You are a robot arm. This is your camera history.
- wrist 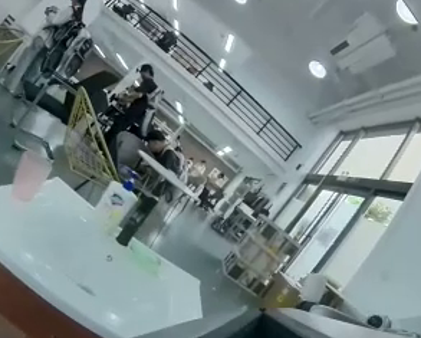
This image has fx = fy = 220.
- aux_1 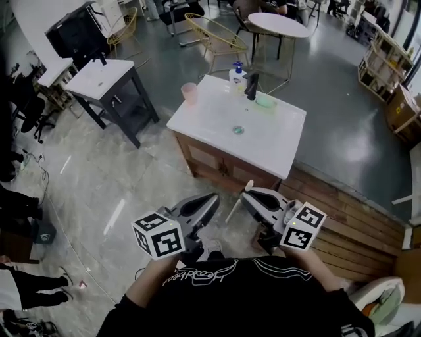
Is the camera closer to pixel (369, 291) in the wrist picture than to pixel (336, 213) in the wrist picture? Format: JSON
{"result": true}
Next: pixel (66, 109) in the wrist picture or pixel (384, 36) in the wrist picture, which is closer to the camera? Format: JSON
{"result": "pixel (66, 109) in the wrist picture"}
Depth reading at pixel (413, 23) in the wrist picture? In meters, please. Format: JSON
{"result_m": 2.61}
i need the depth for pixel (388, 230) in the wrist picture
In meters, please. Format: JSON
{"result_m": 2.05}
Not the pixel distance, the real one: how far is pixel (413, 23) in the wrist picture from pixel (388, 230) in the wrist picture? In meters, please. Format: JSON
{"result_m": 3.87}
